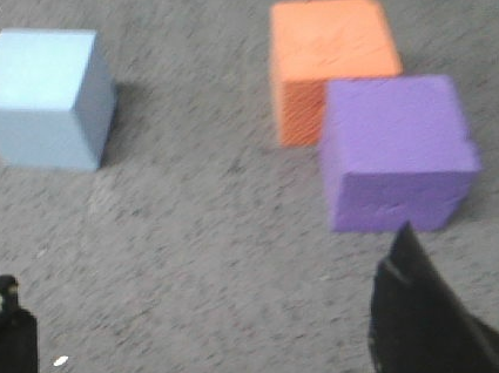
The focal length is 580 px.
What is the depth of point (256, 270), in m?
0.302
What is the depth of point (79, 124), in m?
0.315
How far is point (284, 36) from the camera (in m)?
0.321
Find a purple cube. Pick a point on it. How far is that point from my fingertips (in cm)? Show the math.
Where the fingertips would meet: at (201, 312), depth: about 11.7 cm
Purple cube: at (399, 161), depth: about 26.6 cm
Ahead = object depth - fingertip depth = 26.6 - 11.7 = 14.9 cm
Right of the fingertips: about 9.5 cm
Down from the fingertips: about -2.9 cm
Distance = sqrt(ahead^2 + right^2 + down^2) = sqrt(14.9^2 + 9.5^2 + (-2.9)^2) = 17.9 cm
